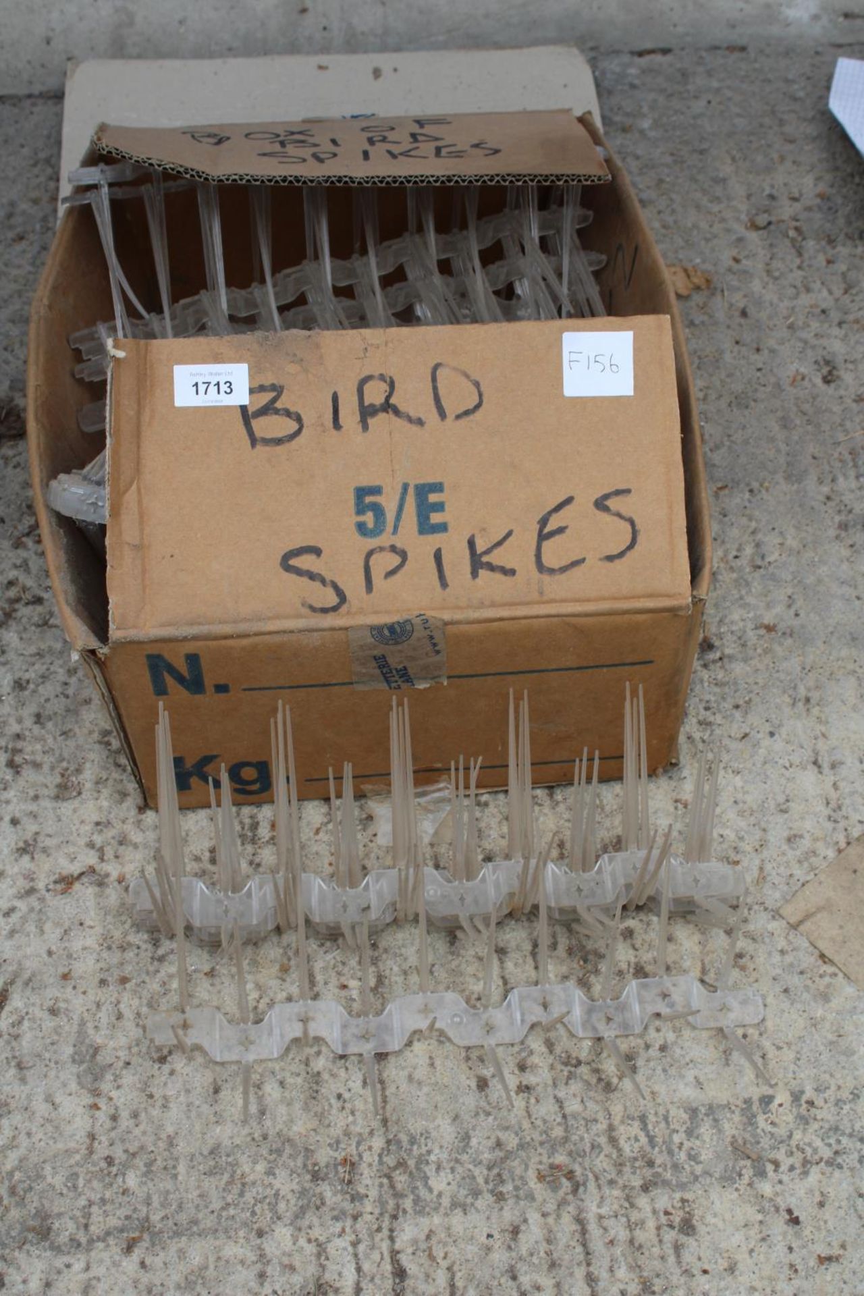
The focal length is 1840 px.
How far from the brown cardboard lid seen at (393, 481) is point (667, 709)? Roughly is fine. ~8 in.
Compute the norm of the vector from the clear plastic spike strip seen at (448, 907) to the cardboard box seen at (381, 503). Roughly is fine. ~9 in.
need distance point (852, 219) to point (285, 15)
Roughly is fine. ~18 in.
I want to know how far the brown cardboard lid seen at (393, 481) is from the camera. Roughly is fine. ~40 in.
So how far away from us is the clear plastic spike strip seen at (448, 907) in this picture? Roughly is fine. ~41 in.
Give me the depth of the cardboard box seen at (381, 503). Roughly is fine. ~40 in.
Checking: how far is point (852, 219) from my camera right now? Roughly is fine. ~54 in.
